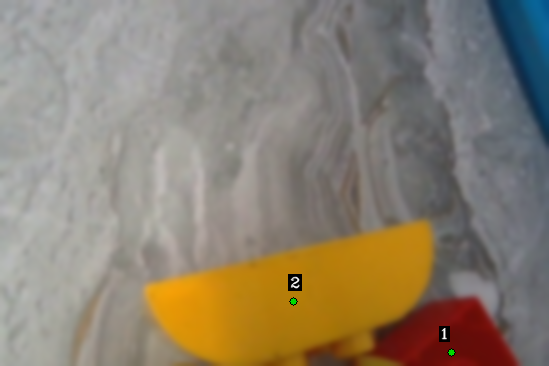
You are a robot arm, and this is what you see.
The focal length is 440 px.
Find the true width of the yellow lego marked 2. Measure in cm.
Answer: 1.9 cm
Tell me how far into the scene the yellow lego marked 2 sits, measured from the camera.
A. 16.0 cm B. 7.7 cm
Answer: B
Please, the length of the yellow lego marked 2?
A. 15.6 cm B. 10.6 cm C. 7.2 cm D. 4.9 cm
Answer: D
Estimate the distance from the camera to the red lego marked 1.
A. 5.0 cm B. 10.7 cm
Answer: B
